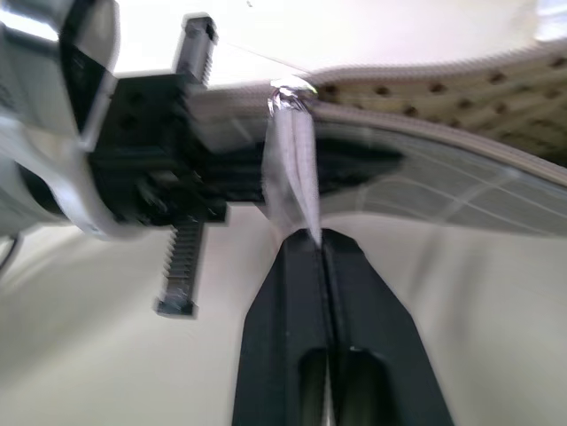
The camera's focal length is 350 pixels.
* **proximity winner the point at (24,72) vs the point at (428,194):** the point at (24,72)
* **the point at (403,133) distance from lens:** 3.9 inches
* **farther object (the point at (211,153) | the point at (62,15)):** the point at (211,153)
